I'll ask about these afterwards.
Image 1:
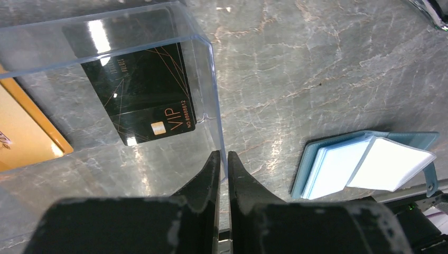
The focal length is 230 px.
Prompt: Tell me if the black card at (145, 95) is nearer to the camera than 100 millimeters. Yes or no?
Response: No.

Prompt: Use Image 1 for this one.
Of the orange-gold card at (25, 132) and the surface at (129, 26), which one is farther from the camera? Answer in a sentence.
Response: The orange-gold card at (25, 132) sits farther back.

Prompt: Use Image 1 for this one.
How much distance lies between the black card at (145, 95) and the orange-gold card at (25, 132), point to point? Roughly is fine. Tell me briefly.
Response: Looks like 88 millimeters.

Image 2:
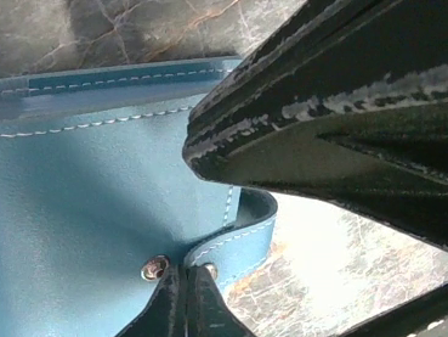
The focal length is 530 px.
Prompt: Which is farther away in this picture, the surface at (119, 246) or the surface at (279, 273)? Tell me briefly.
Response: the surface at (279, 273)

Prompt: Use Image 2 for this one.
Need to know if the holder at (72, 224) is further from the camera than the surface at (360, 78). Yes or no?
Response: Yes.

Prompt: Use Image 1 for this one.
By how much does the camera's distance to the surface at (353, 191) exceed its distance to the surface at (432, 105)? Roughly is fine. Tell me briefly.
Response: 99 millimeters farther.

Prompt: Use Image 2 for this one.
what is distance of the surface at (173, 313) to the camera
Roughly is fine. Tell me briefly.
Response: 104 millimeters from the camera.

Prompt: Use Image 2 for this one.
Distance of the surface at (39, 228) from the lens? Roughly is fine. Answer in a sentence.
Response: The surface at (39, 228) sits about 123 millimeters away.

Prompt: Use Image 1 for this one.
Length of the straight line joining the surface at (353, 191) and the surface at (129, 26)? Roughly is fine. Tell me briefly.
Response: Roughly 382 millimeters.

